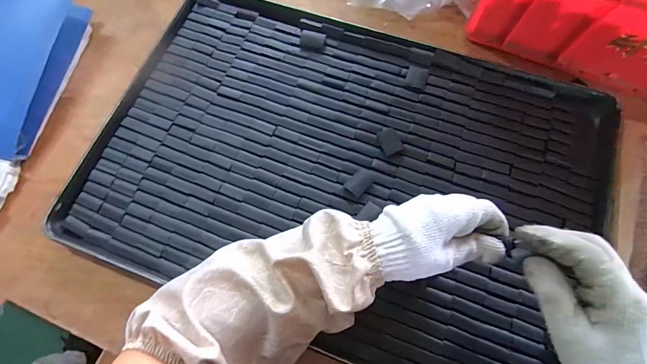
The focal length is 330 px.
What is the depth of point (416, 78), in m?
0.428
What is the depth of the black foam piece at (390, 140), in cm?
40.1
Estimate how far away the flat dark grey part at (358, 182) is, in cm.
38.8
